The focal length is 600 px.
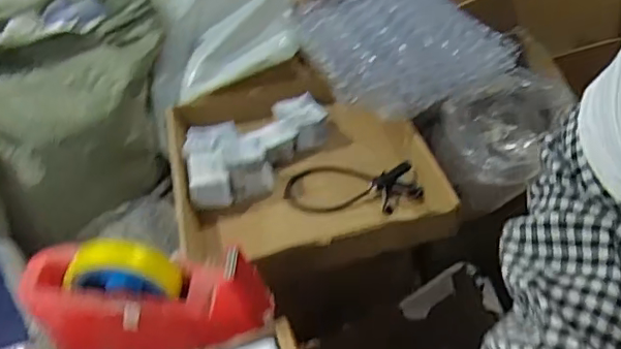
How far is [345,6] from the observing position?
103.3 centimetres

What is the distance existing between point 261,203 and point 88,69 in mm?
618

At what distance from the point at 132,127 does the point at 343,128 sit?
1.772 ft

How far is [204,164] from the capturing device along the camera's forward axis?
88.4cm

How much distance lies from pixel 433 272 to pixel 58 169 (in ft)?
2.620

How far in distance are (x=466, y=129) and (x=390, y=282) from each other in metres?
0.291

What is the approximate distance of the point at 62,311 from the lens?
1.749 ft

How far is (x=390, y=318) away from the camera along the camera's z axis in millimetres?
1003

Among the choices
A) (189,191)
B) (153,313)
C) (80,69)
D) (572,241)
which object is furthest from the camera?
(80,69)

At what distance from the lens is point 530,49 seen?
3.222 ft

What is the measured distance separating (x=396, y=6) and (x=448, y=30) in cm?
11.1

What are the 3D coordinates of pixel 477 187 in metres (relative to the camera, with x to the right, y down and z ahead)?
(0.277, 0.021, 0.968)

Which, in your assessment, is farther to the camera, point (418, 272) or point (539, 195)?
point (418, 272)

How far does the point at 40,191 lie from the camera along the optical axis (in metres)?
1.273

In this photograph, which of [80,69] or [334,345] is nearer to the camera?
[334,345]

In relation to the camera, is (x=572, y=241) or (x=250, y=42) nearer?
(x=572, y=241)

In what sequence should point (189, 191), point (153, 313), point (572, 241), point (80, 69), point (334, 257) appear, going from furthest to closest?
point (80, 69) > point (189, 191) > point (334, 257) > point (153, 313) > point (572, 241)

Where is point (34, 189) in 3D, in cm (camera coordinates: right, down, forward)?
(-55.9, 3.1, 126.4)

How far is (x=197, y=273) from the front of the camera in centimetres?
54.3

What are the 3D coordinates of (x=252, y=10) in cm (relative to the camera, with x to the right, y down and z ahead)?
(-12.7, -36.7, 136.4)

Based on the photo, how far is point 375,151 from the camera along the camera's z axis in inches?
37.60

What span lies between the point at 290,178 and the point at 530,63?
438mm

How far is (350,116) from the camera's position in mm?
1018
